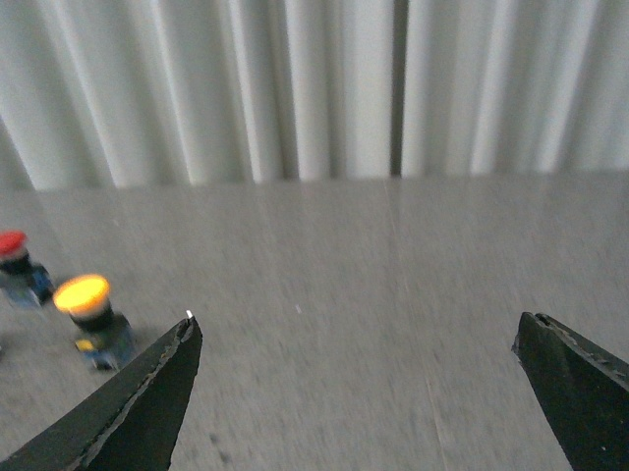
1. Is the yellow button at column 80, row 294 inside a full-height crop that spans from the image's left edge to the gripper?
yes
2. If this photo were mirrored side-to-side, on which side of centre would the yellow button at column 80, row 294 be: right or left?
right
